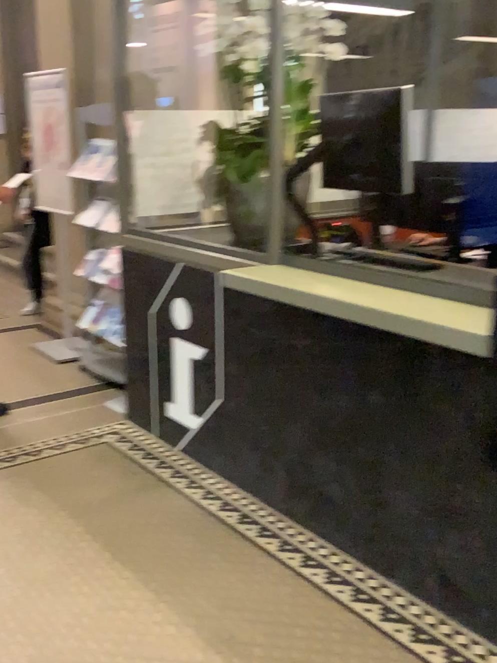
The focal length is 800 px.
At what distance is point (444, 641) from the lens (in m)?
2.38

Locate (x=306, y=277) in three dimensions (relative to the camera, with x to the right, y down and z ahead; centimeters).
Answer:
(19, -18, 267)

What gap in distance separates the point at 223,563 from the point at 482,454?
102cm

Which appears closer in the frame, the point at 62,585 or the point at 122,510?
the point at 62,585

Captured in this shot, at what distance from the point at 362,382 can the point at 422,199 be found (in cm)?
160

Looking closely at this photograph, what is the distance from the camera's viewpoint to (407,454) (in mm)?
2575

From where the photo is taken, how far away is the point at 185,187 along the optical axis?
3.94m

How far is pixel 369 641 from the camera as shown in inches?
93.5

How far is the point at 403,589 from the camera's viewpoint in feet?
8.61

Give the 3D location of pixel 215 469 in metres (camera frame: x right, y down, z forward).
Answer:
(-0.14, 0.61, 3.50)

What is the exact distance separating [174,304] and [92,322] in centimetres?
143

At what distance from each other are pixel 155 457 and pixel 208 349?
60 centimetres

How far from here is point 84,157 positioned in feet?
15.7

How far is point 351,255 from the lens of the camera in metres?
3.15

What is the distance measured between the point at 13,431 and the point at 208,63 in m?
2.26

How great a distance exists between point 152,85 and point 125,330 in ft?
5.01

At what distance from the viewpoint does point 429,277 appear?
103 inches

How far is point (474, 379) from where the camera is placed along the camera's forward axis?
2324 millimetres

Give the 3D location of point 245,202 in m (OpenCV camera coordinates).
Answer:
(-0.01, -0.54, 3.39)
